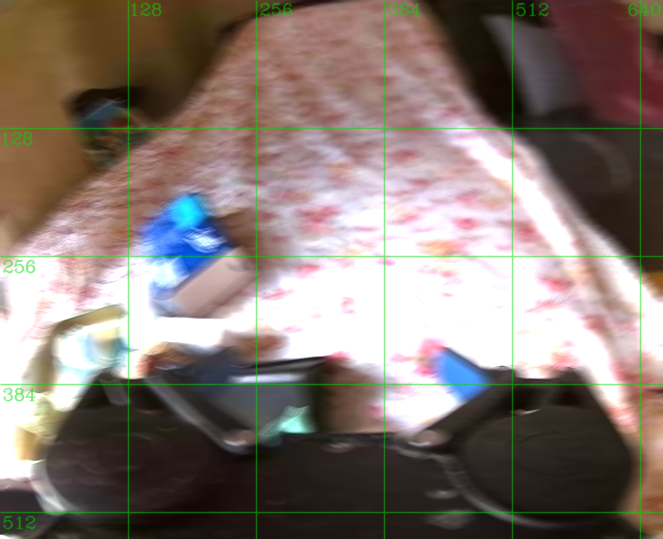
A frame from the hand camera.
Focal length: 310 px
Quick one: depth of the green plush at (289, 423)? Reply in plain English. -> Its depth is about 0.178 m.
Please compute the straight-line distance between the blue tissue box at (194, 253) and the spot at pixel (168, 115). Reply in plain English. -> My estimate is 1.095 m.
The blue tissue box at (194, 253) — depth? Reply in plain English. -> 0.305 m from the camera.
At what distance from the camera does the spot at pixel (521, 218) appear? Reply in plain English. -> Close to 0.334 m.
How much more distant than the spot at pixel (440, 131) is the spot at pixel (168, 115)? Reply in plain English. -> Around 0.473 m, I think.
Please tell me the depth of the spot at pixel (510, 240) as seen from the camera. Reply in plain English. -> Close to 0.300 m.
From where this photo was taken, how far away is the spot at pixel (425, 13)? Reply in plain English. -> The spot at pixel (425, 13) sits about 0.745 m away.
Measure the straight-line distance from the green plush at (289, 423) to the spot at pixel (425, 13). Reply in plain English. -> Roughly 1.176 m in a straight line.
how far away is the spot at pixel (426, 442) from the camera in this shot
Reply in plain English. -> Somewhere near 0.055 m.
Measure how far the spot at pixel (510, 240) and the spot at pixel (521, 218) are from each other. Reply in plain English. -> Straight line: 0.062 m.
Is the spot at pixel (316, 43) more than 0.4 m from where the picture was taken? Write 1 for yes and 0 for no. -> 1
